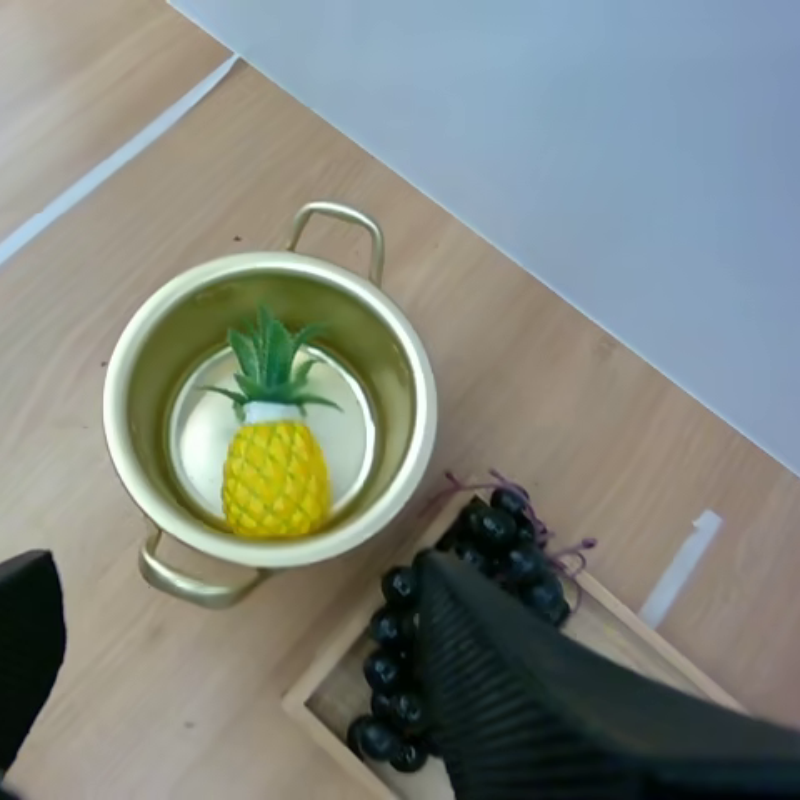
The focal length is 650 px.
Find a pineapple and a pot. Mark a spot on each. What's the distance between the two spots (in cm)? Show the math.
Pineapple: at (274, 487), depth: about 32.2 cm
Pot: at (170, 429), depth: about 36.9 cm
Offset across the image: about 6.8 cm
Depth offset = 36.9 - 32.2 = 4.7 cm
Distance = sqrt(offset across the image^2 + depth offset^2) = sqrt(6.8^2 + 4.7^2) = 8.3 cm
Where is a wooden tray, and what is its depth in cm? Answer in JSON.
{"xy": [327, 699], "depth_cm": 33.7}
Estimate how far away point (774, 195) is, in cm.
28.5
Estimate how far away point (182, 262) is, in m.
0.424
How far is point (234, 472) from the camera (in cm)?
33.2
